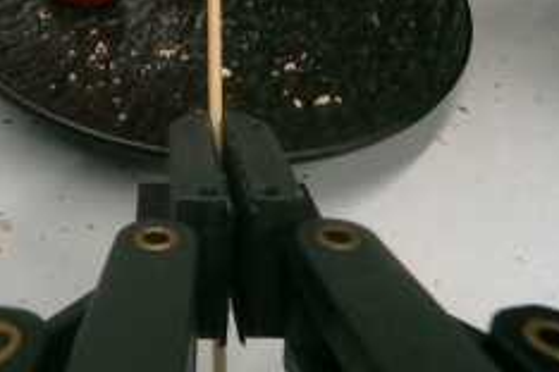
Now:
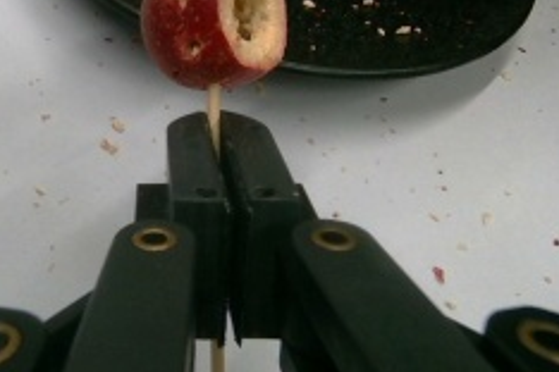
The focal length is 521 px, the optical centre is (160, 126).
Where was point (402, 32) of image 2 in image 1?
[321, 102]
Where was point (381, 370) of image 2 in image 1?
on the gripper
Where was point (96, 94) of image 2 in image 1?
out of view
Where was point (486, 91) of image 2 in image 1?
[420, 160]
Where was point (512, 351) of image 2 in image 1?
on the gripper
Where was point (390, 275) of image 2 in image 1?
on the gripper
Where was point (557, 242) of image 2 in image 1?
hidden
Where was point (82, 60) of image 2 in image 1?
out of view
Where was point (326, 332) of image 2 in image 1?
on the gripper
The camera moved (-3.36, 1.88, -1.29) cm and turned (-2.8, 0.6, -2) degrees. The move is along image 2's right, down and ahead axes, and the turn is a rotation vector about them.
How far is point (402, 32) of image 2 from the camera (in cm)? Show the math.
Match in image 1: (321, 102)
Lens distortion: small
With the camera's turn undone = (321, 102) rotated by (2.8, -0.6, 2) degrees = (317, 82)
Disparity in x = 317 − 402 = -85 px
Pixels from centre = 317 − 160 = 157 px
Depth = (focal length × move right − pixels from centre × move ahead) / disparity = (521 × (-3.36) − 157 × (-1.29)) / (-85) = (-1750.56 − (-202.53)) / (-85) = -1548.03 / (-85) = 18.2 cm
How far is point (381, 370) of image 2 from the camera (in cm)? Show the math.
Match in image 1: it moves with the camera, so can't triangulate
Depth by eye ≈ 4.8 cm
